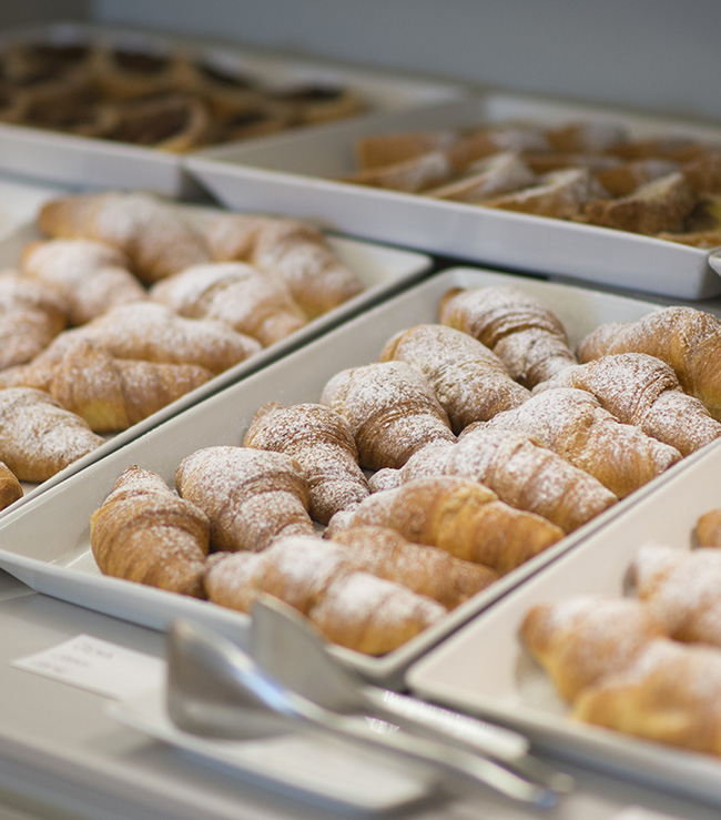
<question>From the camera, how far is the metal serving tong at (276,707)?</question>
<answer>71.9 centimeters.</answer>
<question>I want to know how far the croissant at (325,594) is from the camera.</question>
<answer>I'd say 77.5 centimeters.</answer>
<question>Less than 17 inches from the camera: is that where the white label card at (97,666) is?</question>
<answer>No</answer>
